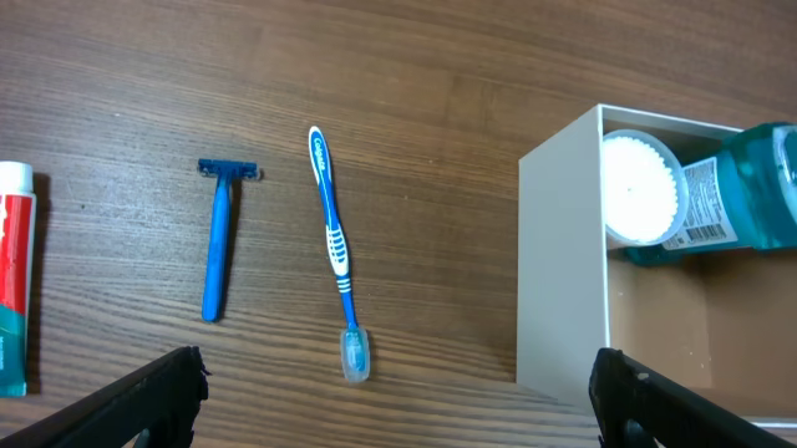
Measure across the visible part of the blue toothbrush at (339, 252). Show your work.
Physical span ~ 18.1 cm
Edge pixels: (321, 134), (359, 381)
Span in pixels = sqrt((359 - 321)**2 + (381 - 134)**2) = 250 px
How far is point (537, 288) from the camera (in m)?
0.292
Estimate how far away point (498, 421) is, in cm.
30.1
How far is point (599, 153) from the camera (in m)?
0.241
